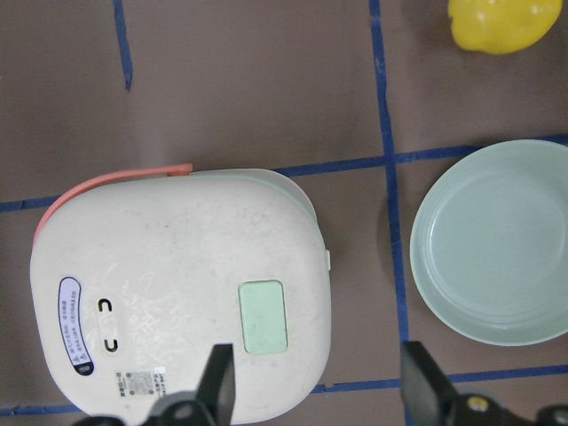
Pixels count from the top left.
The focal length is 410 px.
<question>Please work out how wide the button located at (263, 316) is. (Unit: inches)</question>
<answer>Close to 1.0 inches.</answer>
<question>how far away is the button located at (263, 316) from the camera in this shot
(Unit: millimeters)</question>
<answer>Around 241 millimeters.</answer>
